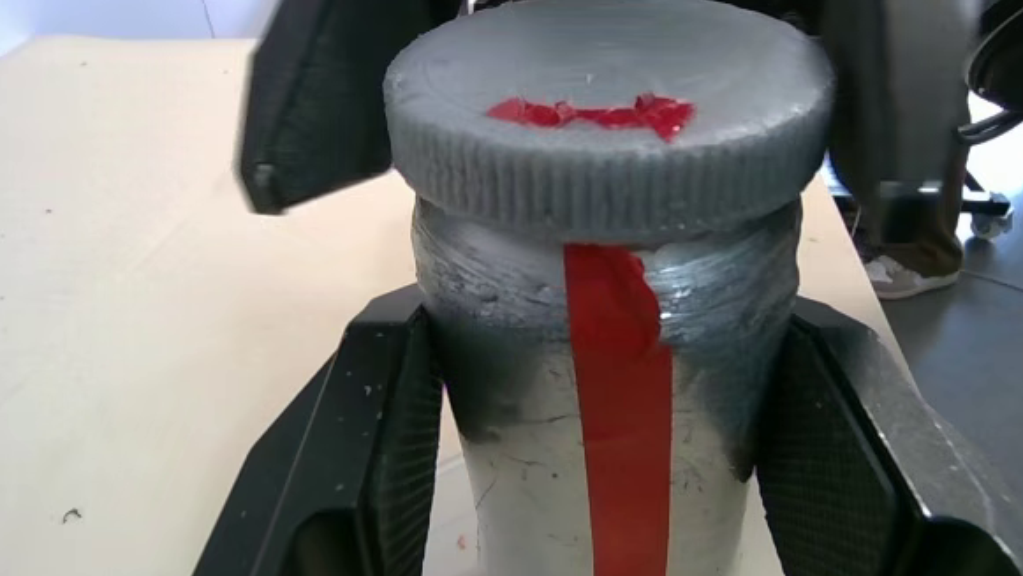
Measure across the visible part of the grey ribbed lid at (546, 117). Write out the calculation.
Physical size ≈ 4.2 cm
Edge pixels: (388, 117), (830, 117)
Apparent size = 830 − 388 = 442 px
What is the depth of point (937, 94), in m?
0.065
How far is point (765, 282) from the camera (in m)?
0.069
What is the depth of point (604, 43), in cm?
7.8
